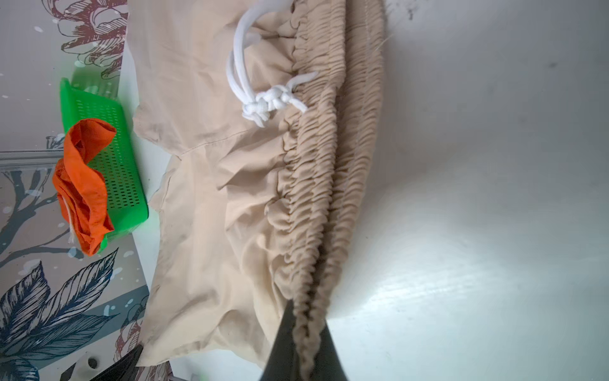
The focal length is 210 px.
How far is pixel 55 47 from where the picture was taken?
1.535 ft

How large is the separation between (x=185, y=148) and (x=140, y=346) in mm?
325

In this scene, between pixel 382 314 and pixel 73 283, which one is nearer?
pixel 382 314

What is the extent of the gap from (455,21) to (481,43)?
18mm

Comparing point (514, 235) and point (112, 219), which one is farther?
point (112, 219)

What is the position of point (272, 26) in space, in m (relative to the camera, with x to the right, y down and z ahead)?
(-0.024, -0.114, 0.161)

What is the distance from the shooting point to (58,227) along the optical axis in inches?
25.42

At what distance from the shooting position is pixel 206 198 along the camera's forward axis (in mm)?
283

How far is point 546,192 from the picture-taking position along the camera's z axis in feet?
0.340

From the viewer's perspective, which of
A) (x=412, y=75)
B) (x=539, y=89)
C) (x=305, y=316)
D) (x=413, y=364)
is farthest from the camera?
(x=413, y=364)

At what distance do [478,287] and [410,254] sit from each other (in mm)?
39

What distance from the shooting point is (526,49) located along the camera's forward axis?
10.1 cm

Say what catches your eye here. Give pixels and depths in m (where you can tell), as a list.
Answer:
- orange shorts [82, 184]: 0.437 m
- gathered elastic waistband [316, 197]: 0.110 m
- green mesh basket [121, 171]

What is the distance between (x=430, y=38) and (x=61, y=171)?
83.8 centimetres

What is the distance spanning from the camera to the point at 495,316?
0.124 meters

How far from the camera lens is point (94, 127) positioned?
436mm

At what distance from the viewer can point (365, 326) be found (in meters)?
0.181

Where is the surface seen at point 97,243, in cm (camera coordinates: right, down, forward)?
(-42.9, 10.9, 44.4)
